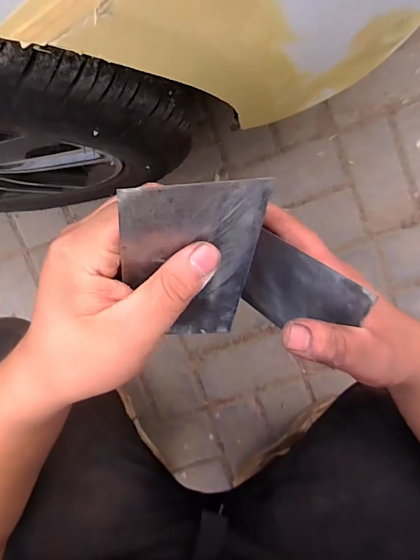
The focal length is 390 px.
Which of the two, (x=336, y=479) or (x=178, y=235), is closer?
(x=178, y=235)

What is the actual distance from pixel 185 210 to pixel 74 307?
7.1 centimetres

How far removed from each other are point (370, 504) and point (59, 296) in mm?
357

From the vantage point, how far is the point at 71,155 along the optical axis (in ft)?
1.439

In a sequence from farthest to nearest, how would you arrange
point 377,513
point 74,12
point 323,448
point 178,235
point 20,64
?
point 323,448 > point 377,513 > point 20,64 > point 178,235 > point 74,12

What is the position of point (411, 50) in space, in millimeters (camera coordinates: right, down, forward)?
(366, -417, 711)

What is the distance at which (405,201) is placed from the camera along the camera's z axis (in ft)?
2.368

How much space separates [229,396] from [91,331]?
61.5 centimetres

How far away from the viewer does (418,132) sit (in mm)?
705

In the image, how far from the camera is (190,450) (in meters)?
0.783

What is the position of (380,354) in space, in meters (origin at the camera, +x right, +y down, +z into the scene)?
(0.096, 0.042, 0.222)

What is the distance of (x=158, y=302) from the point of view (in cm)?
19.4

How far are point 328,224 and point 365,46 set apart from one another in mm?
443

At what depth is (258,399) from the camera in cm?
76.4

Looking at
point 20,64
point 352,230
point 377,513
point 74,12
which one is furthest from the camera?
point 352,230

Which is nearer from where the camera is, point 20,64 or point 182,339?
point 20,64

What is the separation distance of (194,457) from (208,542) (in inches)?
14.69

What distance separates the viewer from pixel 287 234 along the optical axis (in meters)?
0.254

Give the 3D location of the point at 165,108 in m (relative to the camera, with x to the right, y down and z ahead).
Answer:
(-0.038, -0.147, 0.336)

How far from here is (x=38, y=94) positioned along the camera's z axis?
24.6cm

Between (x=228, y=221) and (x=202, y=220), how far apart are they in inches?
0.56

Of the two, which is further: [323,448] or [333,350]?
[323,448]

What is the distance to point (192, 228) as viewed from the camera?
0.199 meters
